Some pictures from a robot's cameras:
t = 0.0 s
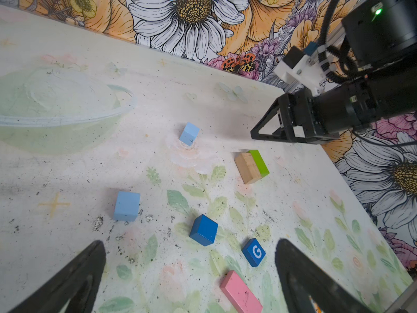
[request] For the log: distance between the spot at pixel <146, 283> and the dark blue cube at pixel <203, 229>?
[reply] About 3.9 inches.
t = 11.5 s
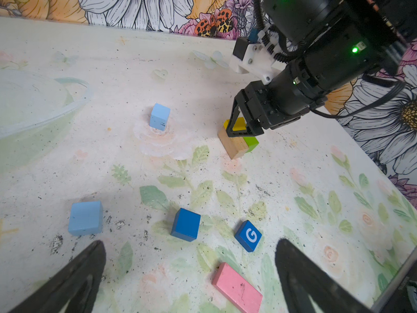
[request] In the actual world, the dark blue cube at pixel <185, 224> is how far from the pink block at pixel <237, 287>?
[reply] My estimate is 3.9 inches.
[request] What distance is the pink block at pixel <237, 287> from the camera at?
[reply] The pink block at pixel <237, 287> sits about 9.3 inches away.
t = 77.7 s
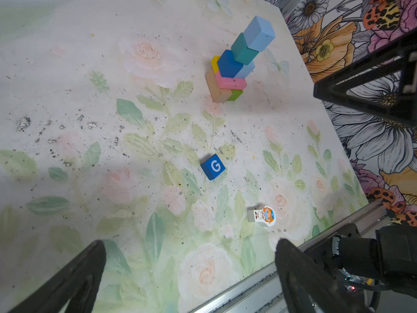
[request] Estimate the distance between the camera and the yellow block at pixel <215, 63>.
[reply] Close to 13.0 inches.
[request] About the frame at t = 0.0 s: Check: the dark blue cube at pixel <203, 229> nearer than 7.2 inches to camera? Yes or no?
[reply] No
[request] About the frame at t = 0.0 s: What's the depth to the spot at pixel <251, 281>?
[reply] The camera is 11.8 inches from the spot at pixel <251, 281>.
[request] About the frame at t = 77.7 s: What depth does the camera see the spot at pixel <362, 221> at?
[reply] About 19.5 inches.
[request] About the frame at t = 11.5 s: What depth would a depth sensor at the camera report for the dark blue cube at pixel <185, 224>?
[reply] Approximately 9.1 inches.
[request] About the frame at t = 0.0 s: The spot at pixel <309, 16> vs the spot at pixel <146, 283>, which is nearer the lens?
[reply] The spot at pixel <146, 283> is nearer.
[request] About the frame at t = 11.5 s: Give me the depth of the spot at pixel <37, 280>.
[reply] 6.8 inches from the camera.
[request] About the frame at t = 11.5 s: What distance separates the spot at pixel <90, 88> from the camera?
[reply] 12.3 inches from the camera.
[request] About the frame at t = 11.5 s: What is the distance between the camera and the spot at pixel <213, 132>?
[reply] The depth is 14.7 inches.
